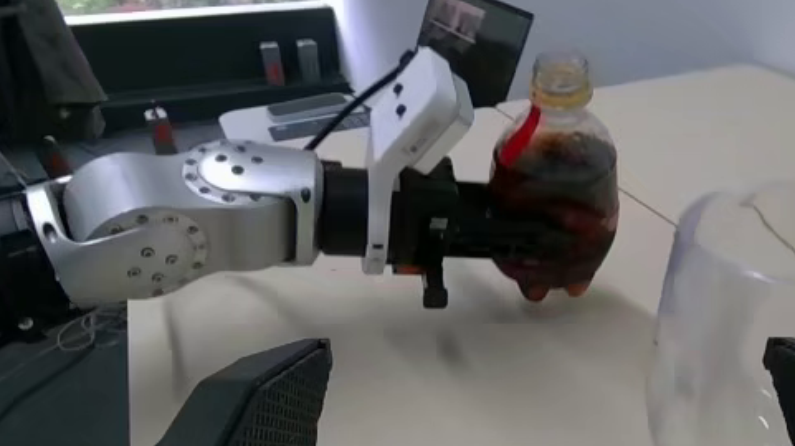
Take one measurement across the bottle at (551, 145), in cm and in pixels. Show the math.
True span ≈ 13.1 cm
Endpoints: (548, 54), (557, 288)
Span in pixels = √((557 − 548)² + (288 − 54)²) = 234 px
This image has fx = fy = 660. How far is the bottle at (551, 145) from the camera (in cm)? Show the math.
Depth = focal length × true span / span in pixels = 660 × 13.1 / 234 = 36.9 cm
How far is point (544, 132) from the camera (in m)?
0.344
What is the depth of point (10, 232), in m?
0.290
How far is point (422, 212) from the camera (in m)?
0.337
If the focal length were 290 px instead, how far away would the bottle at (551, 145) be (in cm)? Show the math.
Depth = focal length × true span / span in pixels = 290 × 13.1 / 234 = 16.2 cm
